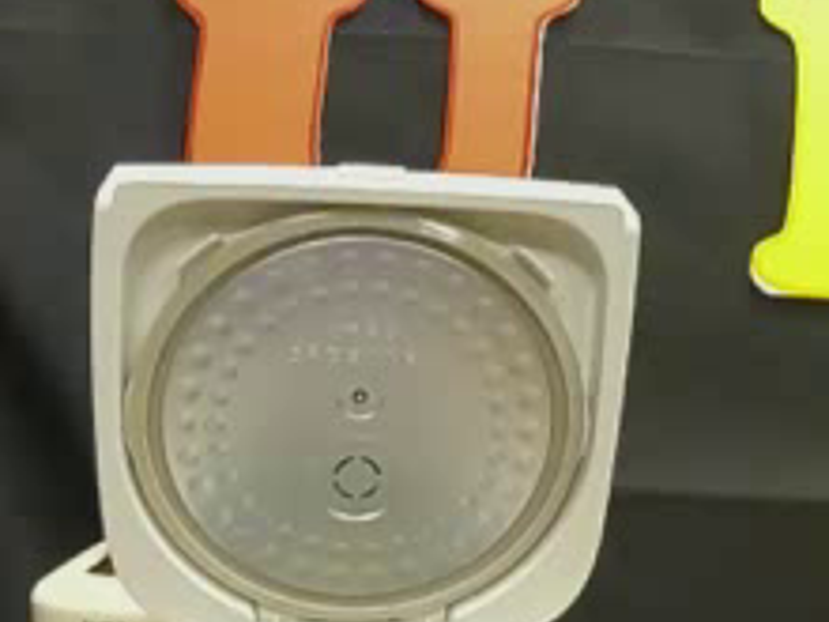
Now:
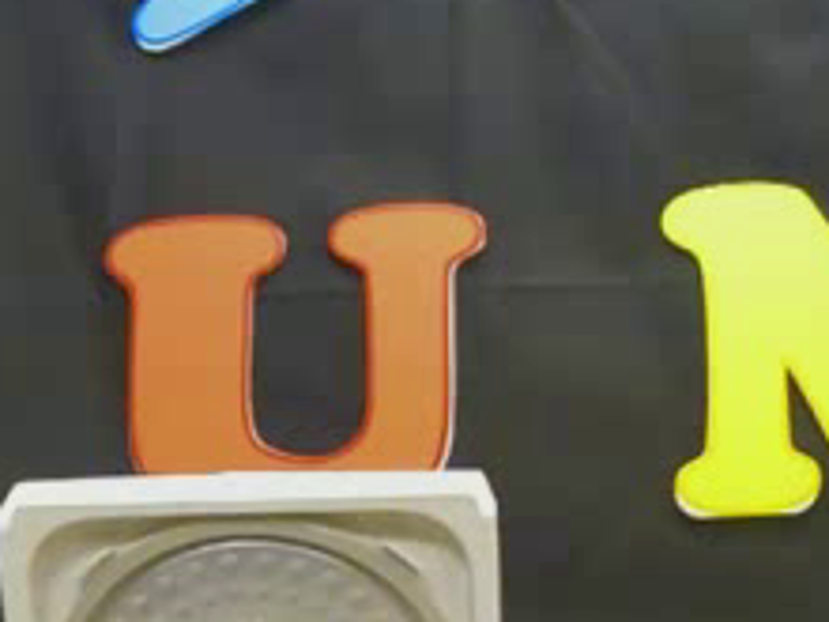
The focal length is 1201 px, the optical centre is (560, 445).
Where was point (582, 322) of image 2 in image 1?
[669, 89]
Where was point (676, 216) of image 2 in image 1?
out of view
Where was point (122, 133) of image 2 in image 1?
out of view
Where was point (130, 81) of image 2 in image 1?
out of view
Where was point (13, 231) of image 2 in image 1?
out of view
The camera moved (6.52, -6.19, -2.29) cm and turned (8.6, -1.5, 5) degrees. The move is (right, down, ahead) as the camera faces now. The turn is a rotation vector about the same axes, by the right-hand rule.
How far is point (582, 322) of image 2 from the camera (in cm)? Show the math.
Match in image 1: (669, 89)
Lens distortion: too large to triangulate
Depth by eye ≈ 88.1 cm
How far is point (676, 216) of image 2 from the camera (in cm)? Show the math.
Match in image 1: out of view, so can't triangulate
Depth by eye ≈ 88.4 cm
